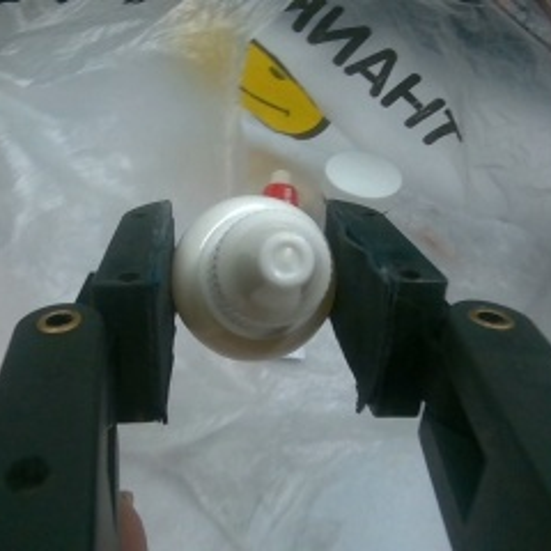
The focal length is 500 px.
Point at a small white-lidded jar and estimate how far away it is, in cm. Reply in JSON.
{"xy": [251, 265], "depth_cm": 9.0}
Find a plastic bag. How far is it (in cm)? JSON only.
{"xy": [92, 125], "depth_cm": 18.7}
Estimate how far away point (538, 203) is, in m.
0.247
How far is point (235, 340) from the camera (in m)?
0.098
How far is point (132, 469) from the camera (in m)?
0.197
